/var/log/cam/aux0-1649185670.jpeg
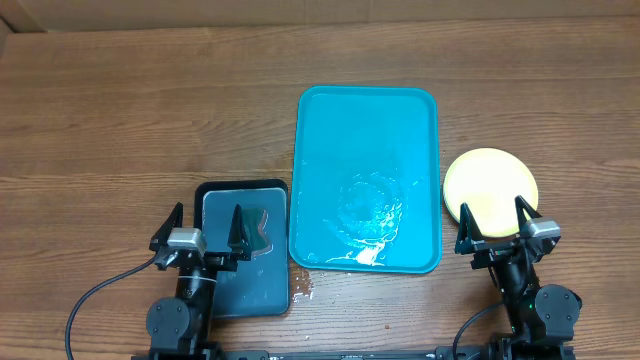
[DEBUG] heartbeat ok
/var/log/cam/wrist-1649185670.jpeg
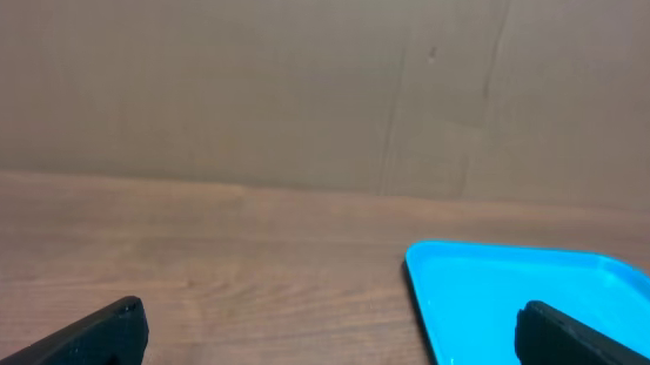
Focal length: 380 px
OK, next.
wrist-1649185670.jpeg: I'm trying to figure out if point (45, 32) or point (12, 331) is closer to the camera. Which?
Point (12, 331)
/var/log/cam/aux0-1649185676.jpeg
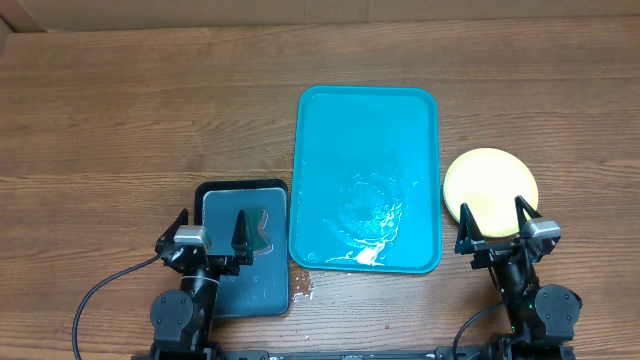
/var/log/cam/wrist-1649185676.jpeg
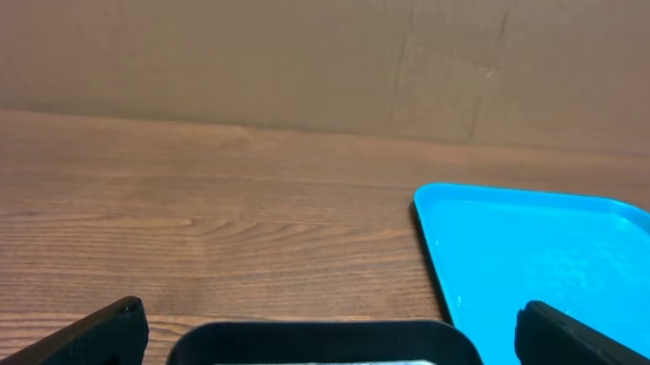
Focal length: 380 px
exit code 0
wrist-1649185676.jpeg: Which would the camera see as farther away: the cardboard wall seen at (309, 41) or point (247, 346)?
The cardboard wall seen at (309, 41)
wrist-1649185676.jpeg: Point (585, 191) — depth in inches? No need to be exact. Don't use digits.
Twenty-one inches
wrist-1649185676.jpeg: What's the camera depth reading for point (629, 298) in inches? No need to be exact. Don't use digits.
Fourteen inches
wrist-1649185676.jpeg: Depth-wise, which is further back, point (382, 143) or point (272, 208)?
Point (382, 143)
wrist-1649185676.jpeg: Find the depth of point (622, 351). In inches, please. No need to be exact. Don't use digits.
Three inches
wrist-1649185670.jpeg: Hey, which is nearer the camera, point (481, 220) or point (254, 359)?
Point (254, 359)
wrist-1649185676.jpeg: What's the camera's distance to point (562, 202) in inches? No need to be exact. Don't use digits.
Nineteen inches
